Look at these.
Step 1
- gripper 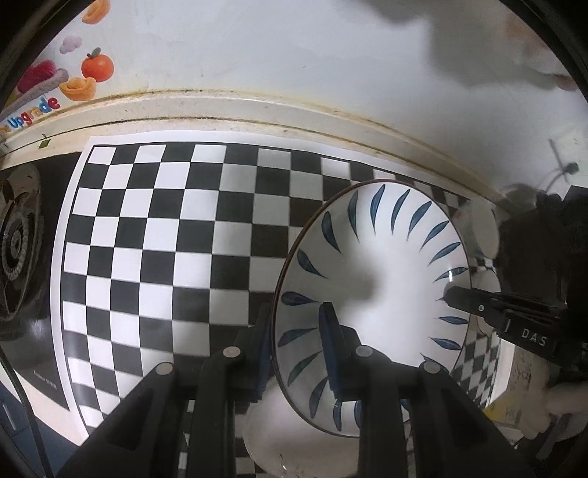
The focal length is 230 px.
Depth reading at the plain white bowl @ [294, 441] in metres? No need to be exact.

About 0.20 metres.

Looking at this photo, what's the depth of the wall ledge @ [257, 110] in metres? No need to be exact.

About 0.27 metres.

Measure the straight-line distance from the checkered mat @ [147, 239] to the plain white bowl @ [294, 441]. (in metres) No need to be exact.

About 0.29 metres.

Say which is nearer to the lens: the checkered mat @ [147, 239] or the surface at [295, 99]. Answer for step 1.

The checkered mat @ [147, 239].

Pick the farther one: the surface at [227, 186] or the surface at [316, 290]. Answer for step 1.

The surface at [227, 186].

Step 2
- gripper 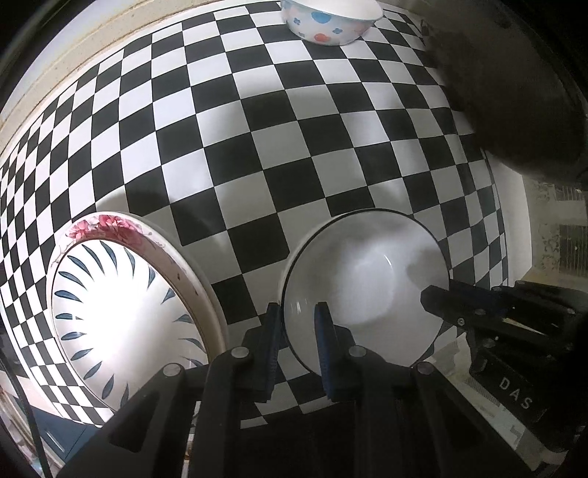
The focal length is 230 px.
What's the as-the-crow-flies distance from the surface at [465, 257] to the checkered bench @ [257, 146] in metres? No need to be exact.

About 0.27 metres.

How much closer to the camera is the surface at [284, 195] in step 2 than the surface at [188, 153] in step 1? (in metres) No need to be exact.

0.07 metres.

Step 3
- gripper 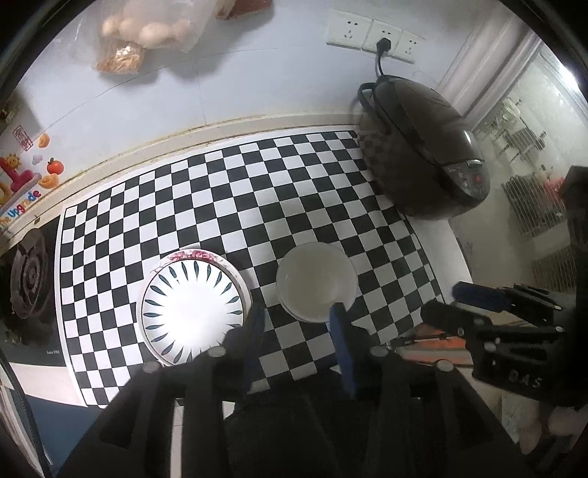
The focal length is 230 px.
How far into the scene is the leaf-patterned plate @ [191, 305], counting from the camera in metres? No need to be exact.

About 0.33 metres.

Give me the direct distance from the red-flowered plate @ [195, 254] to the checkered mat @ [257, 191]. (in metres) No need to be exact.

About 0.18 metres.

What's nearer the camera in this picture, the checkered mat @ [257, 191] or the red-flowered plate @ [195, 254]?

The red-flowered plate.

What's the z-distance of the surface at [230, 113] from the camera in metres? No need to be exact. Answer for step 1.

About 0.27 metres.

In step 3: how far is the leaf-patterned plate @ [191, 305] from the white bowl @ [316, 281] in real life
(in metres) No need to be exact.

About 0.20 metres.

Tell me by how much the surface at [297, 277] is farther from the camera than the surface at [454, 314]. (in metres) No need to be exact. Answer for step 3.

About 0.18 metres.

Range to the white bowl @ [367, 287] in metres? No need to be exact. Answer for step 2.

About 0.16 metres.

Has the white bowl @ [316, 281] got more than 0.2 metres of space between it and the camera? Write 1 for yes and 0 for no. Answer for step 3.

1

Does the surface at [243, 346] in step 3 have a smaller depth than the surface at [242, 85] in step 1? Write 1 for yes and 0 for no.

1

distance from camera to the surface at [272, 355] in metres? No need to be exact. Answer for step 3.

About 0.34 metres.

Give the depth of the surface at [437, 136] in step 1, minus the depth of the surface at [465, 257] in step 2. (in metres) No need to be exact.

0.07 metres.

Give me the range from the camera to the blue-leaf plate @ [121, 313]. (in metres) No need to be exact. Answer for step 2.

About 0.15 metres.

